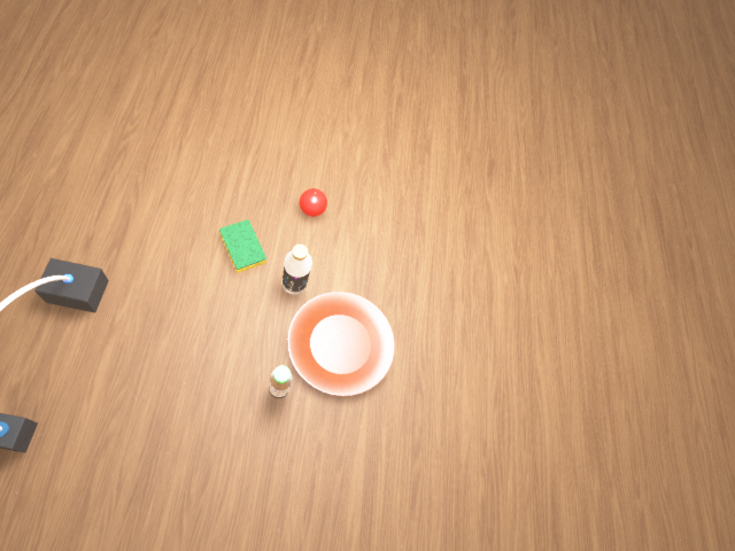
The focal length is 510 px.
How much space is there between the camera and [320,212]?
122.1 cm

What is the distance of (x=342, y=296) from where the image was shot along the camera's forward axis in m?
1.156

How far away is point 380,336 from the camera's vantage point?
1140mm

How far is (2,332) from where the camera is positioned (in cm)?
99.0

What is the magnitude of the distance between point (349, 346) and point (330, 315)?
3.26 inches

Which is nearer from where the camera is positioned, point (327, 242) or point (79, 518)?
point (79, 518)

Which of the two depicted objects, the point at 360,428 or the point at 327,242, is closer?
the point at 360,428

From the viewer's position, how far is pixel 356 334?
3.737ft

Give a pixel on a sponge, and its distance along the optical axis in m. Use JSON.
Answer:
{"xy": [242, 246], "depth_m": 1.150}

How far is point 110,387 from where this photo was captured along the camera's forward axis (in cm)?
99.0

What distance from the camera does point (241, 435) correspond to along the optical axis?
1003 mm

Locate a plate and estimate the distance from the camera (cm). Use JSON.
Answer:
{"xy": [341, 343], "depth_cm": 112.3}

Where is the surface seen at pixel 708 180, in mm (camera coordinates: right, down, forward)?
(1012, -282, 1576)

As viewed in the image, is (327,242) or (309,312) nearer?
(309,312)

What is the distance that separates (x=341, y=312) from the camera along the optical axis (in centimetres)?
115.2

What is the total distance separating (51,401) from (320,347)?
0.541 m

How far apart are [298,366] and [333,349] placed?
9.1 cm

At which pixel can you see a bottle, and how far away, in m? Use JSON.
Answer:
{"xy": [296, 270], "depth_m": 1.049}

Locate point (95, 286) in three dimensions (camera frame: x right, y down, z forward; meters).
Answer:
(-0.556, 0.023, 1.014)

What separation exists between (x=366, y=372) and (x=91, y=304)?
23.15 inches
